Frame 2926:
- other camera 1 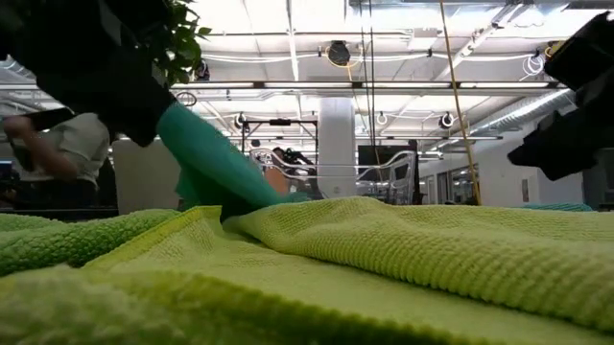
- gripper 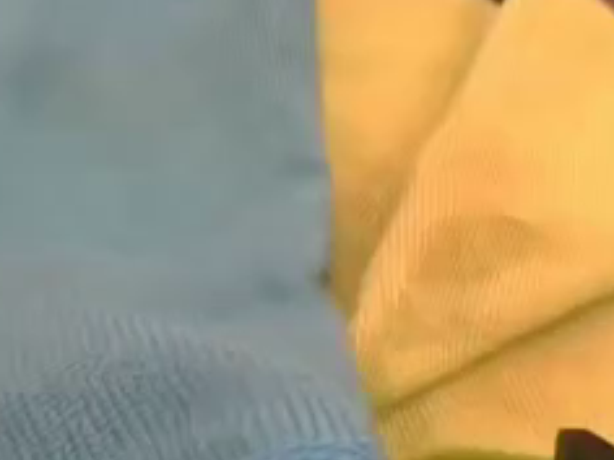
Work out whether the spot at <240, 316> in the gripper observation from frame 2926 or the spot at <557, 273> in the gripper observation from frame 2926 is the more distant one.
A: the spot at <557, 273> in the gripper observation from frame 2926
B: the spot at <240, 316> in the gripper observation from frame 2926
A
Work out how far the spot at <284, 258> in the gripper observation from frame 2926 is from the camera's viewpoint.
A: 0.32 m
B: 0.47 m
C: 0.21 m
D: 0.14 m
C
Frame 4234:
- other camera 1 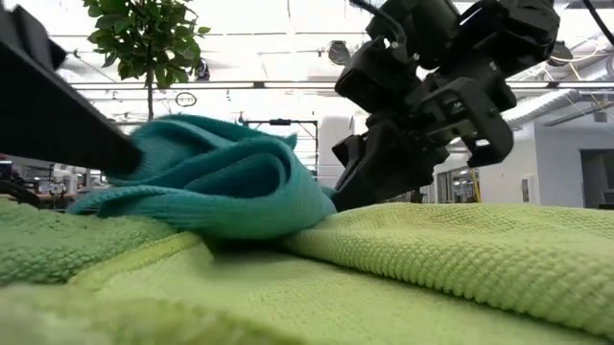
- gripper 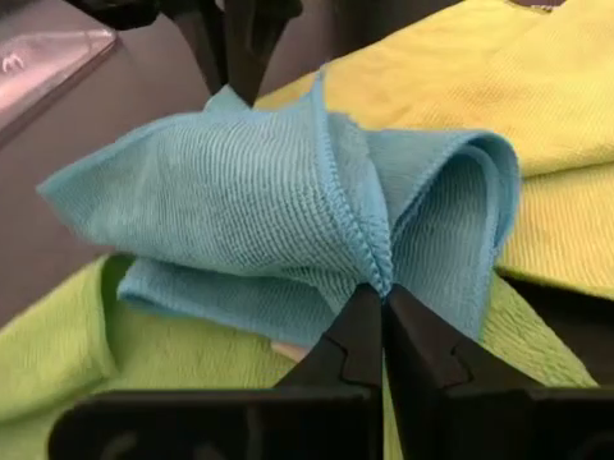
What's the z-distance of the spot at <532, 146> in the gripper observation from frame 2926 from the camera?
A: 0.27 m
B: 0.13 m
A
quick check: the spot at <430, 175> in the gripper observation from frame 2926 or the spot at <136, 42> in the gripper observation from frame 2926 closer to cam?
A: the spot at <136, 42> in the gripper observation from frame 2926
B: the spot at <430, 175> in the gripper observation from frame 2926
B
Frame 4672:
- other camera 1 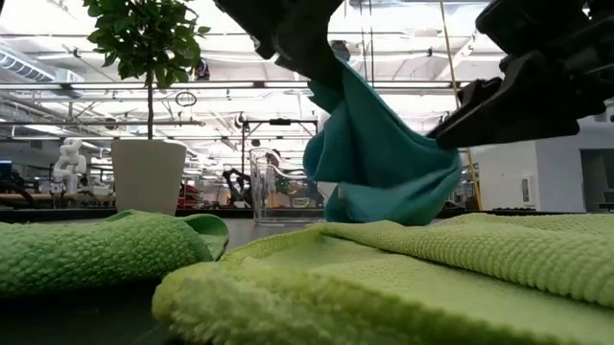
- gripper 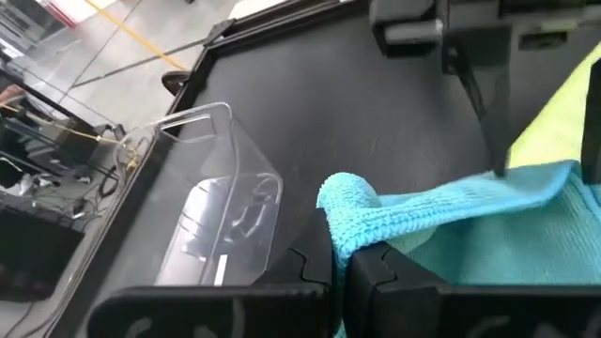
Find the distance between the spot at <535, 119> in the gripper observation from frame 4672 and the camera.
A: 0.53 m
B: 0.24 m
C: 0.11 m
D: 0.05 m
B
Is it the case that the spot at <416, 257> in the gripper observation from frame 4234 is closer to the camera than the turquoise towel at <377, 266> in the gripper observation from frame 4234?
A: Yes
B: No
B
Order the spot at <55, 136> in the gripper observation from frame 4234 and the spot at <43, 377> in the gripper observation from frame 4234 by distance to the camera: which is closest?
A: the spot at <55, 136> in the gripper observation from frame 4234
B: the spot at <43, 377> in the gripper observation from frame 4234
B
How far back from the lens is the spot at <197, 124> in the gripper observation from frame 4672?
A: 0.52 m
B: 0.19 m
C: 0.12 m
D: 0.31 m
D
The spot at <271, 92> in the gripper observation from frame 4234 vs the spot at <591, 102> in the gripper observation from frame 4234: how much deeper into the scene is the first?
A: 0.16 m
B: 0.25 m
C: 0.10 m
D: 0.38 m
C
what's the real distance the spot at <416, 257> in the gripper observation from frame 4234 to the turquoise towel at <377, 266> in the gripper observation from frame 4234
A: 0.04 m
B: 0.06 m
A
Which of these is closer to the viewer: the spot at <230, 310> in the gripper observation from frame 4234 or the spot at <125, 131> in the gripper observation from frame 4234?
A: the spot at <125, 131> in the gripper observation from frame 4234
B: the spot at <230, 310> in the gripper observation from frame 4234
B
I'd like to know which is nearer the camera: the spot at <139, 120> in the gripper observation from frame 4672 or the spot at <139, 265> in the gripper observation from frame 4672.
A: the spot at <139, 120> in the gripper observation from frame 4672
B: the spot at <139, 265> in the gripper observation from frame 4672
B
